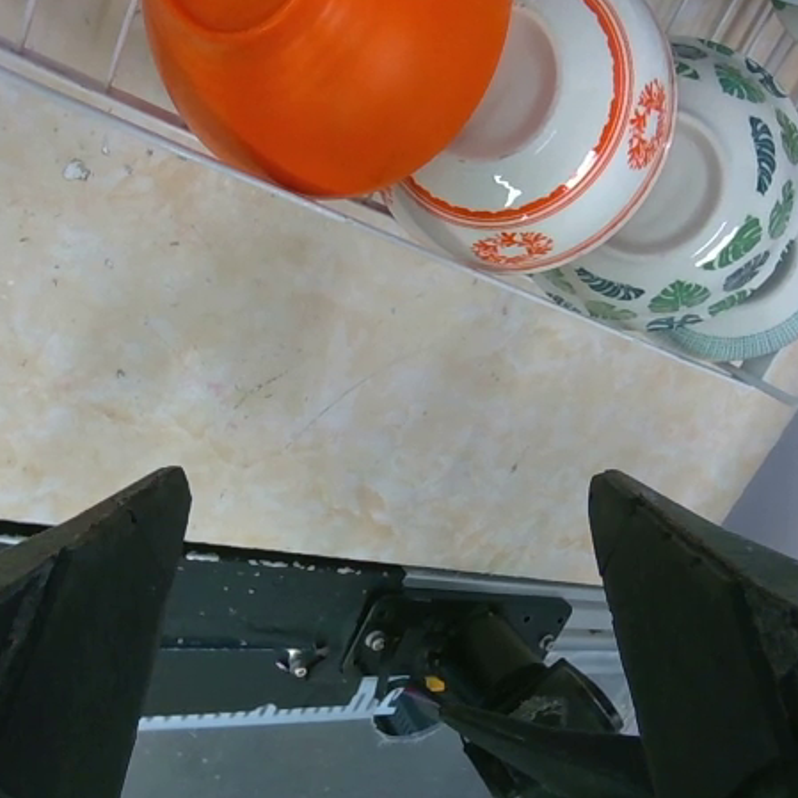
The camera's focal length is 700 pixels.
Is the glossy orange round bowl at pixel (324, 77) or the dish rack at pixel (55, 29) nearer my end effector? the glossy orange round bowl
